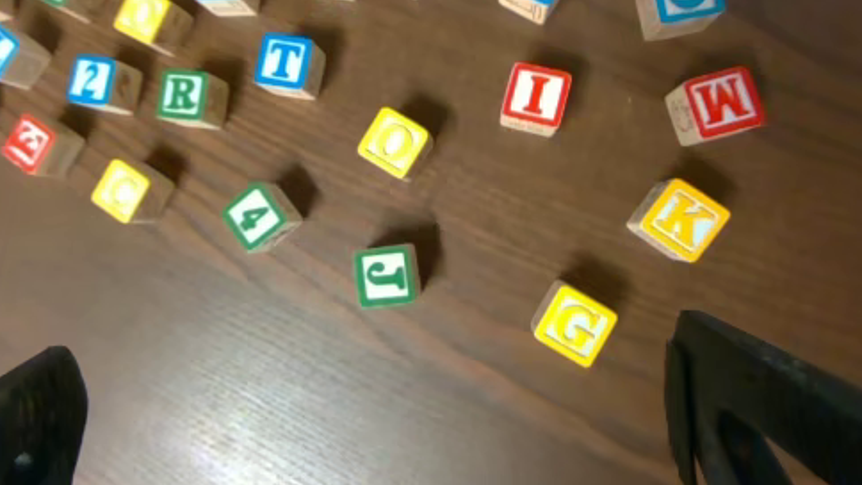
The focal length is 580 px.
If this photo were flipped top-to-bottom, which side of the yellow block located at (121, 188) would the yellow cube located at (572, 321) be on: left or right?
right
If paper is unrolled rightward across the image from beyond both, which of the red-lettered cube located at (533, 106) or the yellow block located at (121, 188) vanishes under it second?
the red-lettered cube
In the camera's view, which direction should the gripper travel to reach the red-lettered cube located at (533, 106), left or right?
right
If y increases upward from the bottom of the image, is the y of the red-lettered cube located at (533, 106) minus the y of the yellow block located at (121, 188) positive or negative?
positive
